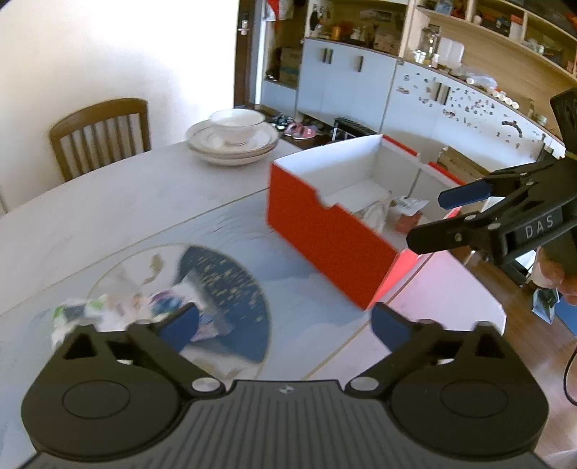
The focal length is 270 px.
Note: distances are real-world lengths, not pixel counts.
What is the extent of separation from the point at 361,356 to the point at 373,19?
2.557 m

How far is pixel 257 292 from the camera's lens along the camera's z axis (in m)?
0.315

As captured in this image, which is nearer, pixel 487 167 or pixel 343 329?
pixel 343 329

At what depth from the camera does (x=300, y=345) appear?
27.1 cm

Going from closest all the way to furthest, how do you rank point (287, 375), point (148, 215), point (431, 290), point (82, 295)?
point (287, 375)
point (82, 295)
point (431, 290)
point (148, 215)

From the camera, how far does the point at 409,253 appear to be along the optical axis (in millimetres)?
266

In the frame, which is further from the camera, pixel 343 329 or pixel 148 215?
pixel 148 215

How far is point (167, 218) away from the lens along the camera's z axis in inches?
15.34

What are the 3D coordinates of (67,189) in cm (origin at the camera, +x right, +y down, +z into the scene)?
(-46.1, -10.6, 42.0)

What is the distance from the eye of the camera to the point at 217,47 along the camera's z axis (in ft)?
3.238

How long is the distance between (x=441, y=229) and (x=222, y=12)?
1.307 meters

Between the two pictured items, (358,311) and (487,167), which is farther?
(487,167)

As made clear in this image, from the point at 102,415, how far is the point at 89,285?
330 mm

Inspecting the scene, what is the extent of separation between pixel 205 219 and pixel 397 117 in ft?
6.072

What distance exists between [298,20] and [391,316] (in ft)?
9.683

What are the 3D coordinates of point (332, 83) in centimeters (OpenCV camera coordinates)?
(39.4, -134.2, 201.8)

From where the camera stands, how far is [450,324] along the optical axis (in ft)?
0.986

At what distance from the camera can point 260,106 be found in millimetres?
2863

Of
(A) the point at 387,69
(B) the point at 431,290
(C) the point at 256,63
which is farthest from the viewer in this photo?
(C) the point at 256,63

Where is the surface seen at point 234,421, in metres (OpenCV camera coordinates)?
(-0.011, 0.038, 0.046)

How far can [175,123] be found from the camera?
3.653 ft

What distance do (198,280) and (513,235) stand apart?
0.315 m

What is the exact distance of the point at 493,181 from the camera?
176 millimetres
